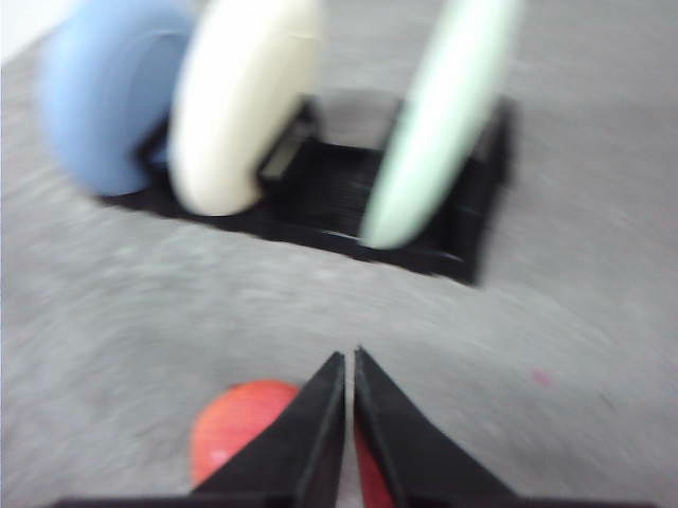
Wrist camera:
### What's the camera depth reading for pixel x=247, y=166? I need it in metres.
0.355

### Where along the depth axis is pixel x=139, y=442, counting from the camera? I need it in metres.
0.324

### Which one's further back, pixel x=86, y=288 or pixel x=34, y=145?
pixel x=34, y=145

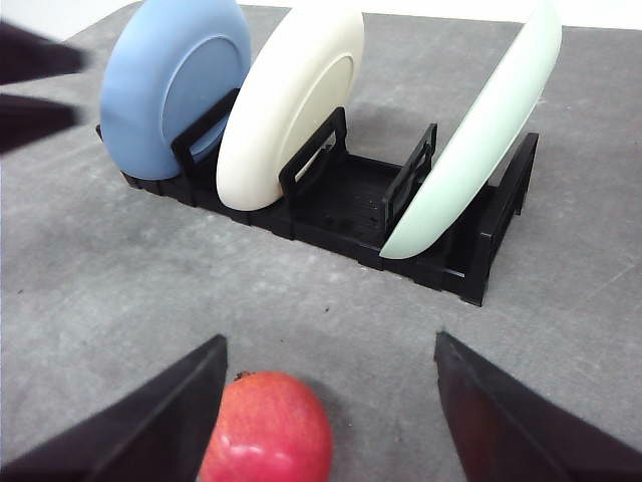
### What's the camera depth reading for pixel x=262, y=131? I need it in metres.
0.315

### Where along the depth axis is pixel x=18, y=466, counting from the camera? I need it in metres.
0.068

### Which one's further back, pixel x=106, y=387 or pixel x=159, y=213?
pixel x=159, y=213

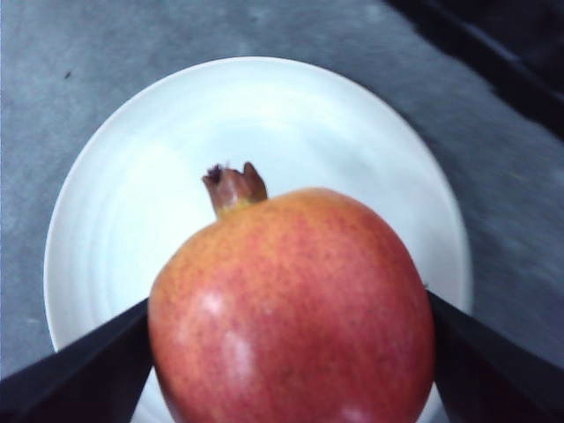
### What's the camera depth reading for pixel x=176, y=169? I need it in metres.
0.220

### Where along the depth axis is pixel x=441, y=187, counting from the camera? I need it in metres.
0.178

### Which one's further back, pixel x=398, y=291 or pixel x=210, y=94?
pixel x=210, y=94

